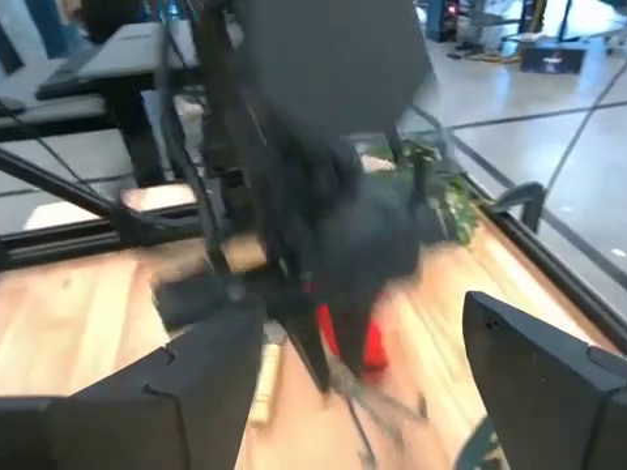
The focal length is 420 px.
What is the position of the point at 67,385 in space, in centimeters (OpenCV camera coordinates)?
(-25.9, 15.9, 45.0)

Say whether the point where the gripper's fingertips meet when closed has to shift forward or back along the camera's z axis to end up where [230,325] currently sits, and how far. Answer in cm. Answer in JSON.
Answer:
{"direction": "back", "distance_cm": 2.5}

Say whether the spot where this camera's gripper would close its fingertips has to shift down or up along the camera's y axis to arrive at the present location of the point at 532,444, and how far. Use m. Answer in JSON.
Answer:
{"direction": "down", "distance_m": 0.019}

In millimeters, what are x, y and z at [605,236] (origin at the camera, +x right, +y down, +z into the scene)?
(1345, 9, 1897)

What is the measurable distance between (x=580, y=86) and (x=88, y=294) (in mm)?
4006

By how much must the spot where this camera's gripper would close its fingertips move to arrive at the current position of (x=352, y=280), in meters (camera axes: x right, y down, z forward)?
(0.003, 0.000, 0.074)

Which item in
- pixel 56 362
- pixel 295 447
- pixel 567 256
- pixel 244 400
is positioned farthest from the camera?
pixel 567 256

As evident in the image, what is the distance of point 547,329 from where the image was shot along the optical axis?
8.0cm

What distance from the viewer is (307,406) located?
16.09 inches

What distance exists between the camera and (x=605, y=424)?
5.8 cm

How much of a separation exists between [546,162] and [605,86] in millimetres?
1546

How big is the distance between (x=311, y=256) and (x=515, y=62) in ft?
15.082

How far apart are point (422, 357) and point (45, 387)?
400mm

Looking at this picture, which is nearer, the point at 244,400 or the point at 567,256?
the point at 244,400

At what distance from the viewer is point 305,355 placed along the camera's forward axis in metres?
0.249

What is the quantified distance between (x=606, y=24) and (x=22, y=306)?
5.421 metres

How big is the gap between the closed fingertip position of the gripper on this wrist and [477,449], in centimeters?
20.2

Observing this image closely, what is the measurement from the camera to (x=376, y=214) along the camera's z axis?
17.5 centimetres

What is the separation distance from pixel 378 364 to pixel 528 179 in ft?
7.495

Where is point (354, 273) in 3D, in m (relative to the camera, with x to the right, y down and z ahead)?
(0.018, 0.016, 0.180)

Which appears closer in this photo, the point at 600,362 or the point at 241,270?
the point at 600,362

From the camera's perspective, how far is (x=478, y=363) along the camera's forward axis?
95 millimetres

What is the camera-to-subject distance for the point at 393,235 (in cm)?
17.3

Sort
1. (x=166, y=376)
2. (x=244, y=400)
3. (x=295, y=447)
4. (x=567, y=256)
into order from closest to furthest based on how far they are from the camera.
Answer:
(x=166, y=376), (x=244, y=400), (x=295, y=447), (x=567, y=256)

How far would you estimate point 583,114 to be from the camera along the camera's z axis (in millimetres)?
2999

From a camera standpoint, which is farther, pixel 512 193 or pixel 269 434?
pixel 512 193

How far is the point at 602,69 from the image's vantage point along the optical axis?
12.143 feet
